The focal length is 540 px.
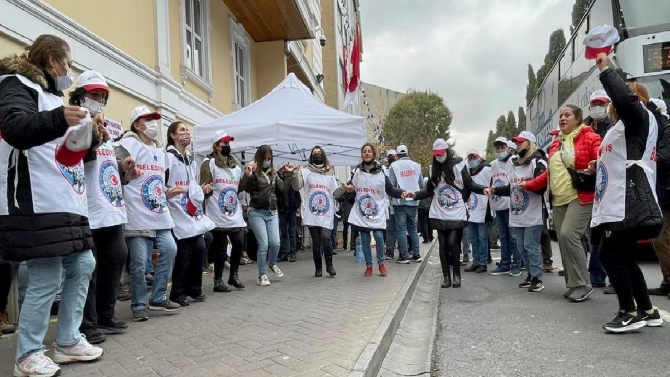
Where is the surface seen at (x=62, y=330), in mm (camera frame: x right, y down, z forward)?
(-1798, 938, 3566)

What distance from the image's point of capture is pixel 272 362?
360 cm

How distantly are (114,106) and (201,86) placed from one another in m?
3.92

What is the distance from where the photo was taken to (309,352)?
3.82 metres

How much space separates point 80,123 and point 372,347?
2.44 m

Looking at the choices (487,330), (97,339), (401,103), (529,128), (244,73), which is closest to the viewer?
(97,339)

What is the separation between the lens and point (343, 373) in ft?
11.0

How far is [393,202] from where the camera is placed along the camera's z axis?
9953 millimetres

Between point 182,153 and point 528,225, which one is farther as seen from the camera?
point 528,225

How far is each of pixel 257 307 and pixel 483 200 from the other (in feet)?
15.6

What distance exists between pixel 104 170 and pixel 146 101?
15.2 feet

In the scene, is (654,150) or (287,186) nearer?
(654,150)

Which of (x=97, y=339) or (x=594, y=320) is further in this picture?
(x=594, y=320)

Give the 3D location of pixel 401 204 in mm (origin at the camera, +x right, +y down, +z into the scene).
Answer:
(1198, 293, 9797)

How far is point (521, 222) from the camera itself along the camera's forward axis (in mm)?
6766

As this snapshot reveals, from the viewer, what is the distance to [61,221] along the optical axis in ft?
10.6

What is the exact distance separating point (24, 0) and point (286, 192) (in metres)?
4.48

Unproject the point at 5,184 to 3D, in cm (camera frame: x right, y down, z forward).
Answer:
(-193, -3, 316)

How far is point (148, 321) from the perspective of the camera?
16.2ft

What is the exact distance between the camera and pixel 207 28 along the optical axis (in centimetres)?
1165

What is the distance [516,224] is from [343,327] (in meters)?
3.22

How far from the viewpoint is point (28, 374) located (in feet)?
10.5

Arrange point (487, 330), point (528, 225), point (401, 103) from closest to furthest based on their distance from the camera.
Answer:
1. point (487, 330)
2. point (528, 225)
3. point (401, 103)
